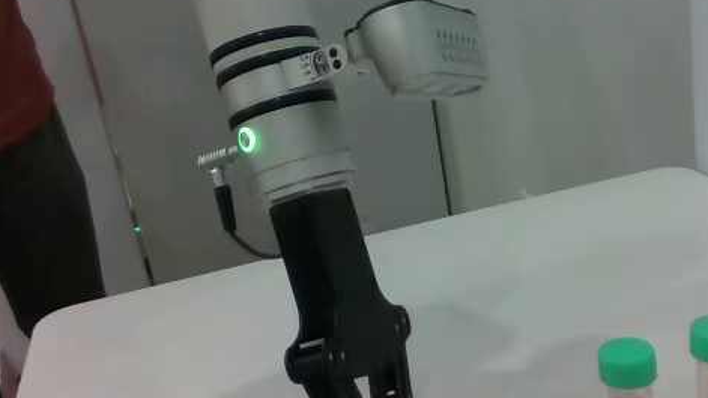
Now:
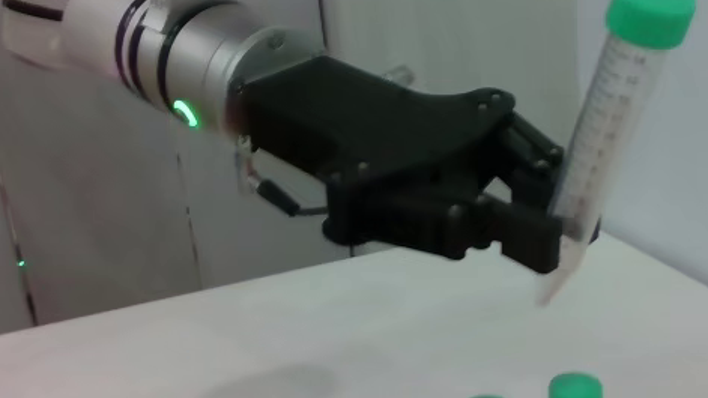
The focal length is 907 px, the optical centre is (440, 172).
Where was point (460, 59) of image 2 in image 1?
[558, 11]
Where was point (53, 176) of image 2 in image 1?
[164, 144]
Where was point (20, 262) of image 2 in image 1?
[136, 227]
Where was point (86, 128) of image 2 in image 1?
[193, 97]
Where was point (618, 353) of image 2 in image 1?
out of view
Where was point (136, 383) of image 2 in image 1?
[263, 335]
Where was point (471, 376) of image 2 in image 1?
[590, 325]
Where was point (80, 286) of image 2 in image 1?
[194, 249]
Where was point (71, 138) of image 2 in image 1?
[179, 107]
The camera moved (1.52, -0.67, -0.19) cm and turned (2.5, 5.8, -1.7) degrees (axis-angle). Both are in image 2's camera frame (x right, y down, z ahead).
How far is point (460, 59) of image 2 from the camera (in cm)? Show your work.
In image 1: (558, 11)
Lens distortion: small
With the camera's turn undone = (558, 11) rotated by (-2.5, -5.8, 1.7) degrees = (469, 55)
Shift in x = 469 - 460 = 9 px, too small to triangulate
Estimated depth ≈ 157.6 cm
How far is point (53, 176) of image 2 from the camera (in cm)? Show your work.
In image 1: (164, 144)
Lens distortion: small
With the camera's turn undone = (164, 144) rotated by (-2.5, -5.8, 1.7) degrees = (61, 173)
Shift in x = 61 - 53 = 8 px, too small to triangulate
Estimated depth ≈ 221.0 cm
